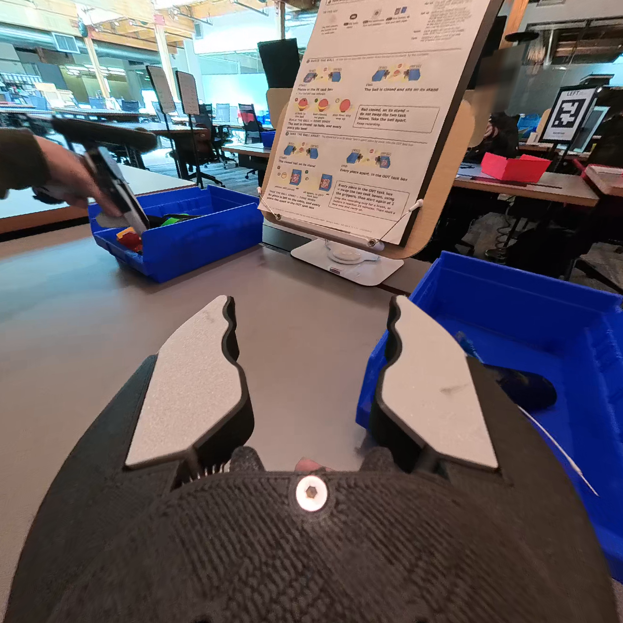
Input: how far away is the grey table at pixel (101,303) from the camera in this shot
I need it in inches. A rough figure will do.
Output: 17
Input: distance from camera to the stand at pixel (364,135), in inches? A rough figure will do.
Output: 17
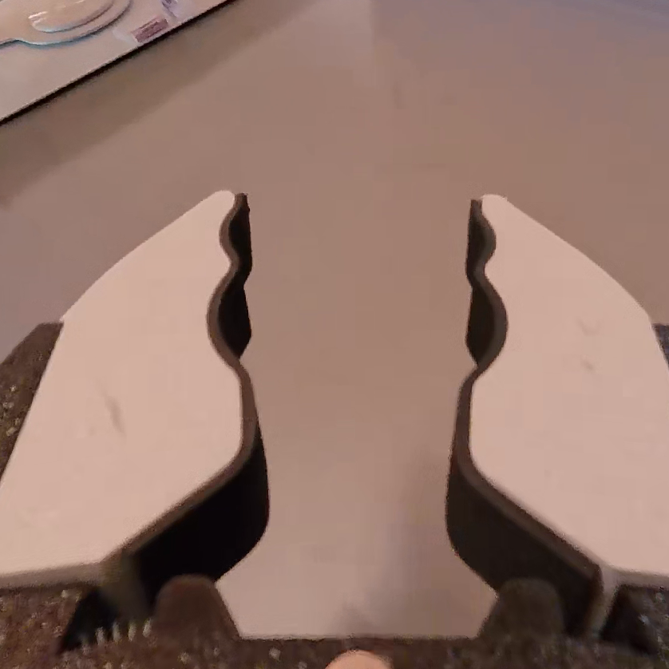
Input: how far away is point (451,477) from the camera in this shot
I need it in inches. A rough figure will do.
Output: 3
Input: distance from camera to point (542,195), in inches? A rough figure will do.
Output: 11
